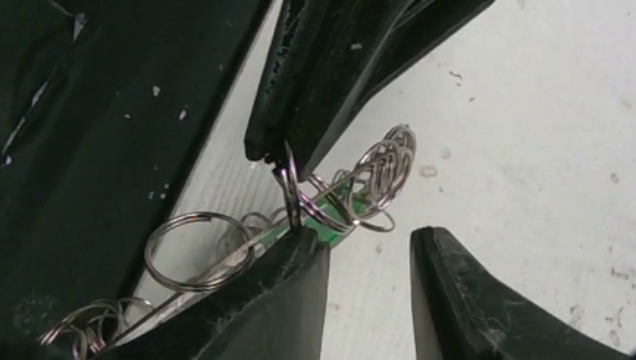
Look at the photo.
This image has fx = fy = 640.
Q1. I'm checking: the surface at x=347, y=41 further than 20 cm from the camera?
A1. No

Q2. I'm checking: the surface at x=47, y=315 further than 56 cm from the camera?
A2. No

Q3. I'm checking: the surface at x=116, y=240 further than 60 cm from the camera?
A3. No

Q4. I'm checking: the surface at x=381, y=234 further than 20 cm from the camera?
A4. Yes

